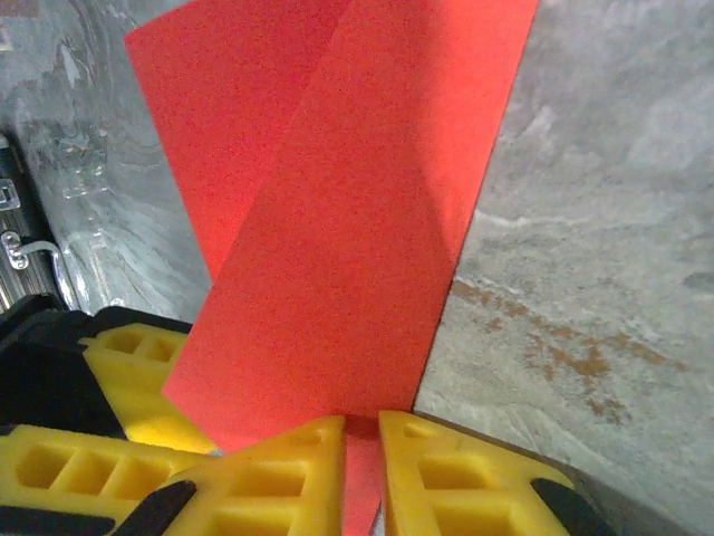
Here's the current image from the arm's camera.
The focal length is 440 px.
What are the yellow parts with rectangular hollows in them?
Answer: Gripper fingers
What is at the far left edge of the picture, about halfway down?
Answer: It's part of a dark object with shiny metal fittings, possibly a case, but too little of it shows to be sure.
For my depth test, please say which of the spot located at (334, 223) and pixel (134, 322) is the farther object.
Answer: pixel (134, 322)
For my depth test, please say which of pixel (500, 409) and pixel (60, 131) is the farther object.
Answer: pixel (60, 131)
i need the depth for pixel (469, 380)
Answer: 7.9cm
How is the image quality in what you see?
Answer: The picture is fairly clear but somewhat grainy, with soft shadows.
